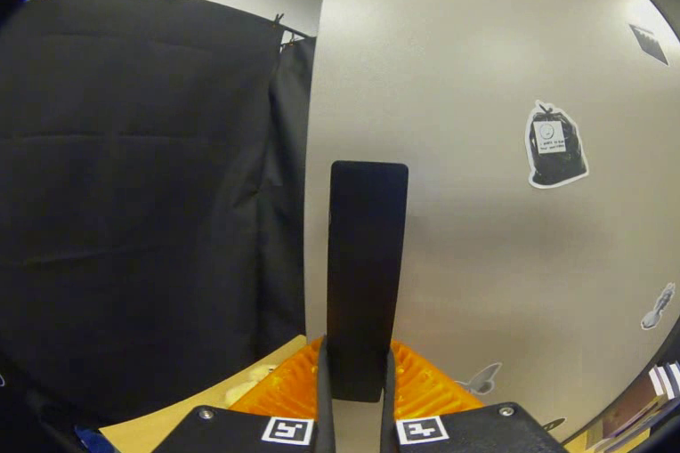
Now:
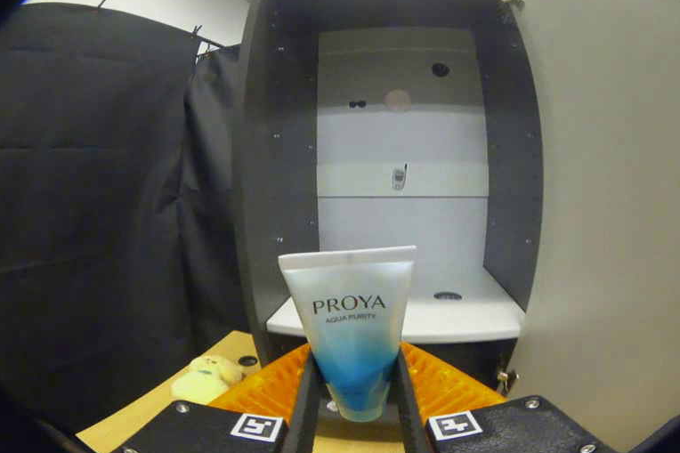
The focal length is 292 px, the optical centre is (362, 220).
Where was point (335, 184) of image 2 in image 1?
hidden
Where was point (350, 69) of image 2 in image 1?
hidden
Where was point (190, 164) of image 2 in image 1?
[273, 158]
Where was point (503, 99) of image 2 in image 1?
hidden
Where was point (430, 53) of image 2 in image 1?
hidden
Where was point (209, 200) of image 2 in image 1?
[284, 194]
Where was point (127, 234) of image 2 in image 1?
[211, 216]
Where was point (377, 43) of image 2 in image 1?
hidden
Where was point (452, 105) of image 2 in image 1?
hidden
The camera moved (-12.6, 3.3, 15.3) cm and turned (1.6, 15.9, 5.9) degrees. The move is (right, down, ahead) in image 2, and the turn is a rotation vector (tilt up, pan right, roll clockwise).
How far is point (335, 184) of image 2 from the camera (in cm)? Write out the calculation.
Same point in image 1: hidden, so can't triangulate
Estimated depth ≈ 55.6 cm
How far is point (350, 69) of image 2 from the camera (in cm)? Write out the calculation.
Same point in image 1: hidden, so can't triangulate
Estimated depth ≈ 52.8 cm
